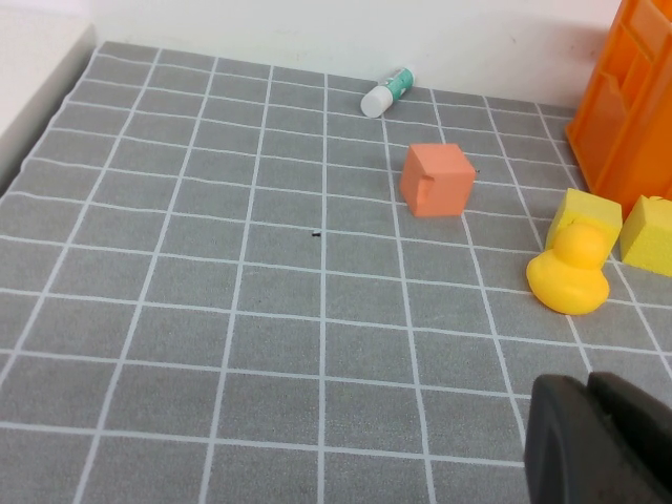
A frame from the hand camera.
Pick the nearer of the crate near [620, 133] and the yellow rubber duck near [565, 277].

The nearer one is the yellow rubber duck.

What depth does the camera see the orange cube near [437, 177] at?

Estimated at 42.4 centimeters.

The yellow rubber duck near [565, 277] less wide than 12 centimeters?

Yes.

I'm curious how wide the orange cube near [437, 177] is.

Just about 5.3 centimeters.

